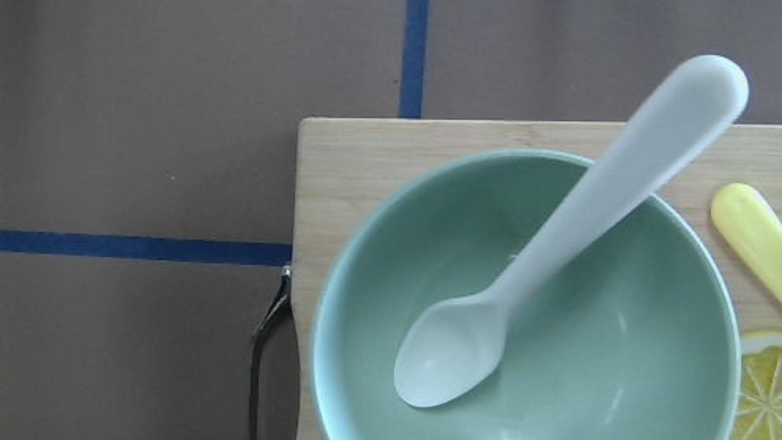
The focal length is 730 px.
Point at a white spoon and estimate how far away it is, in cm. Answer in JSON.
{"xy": [451, 347], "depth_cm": 27.4}
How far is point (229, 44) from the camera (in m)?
0.331
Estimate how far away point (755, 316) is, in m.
0.301
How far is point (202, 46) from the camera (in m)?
0.332
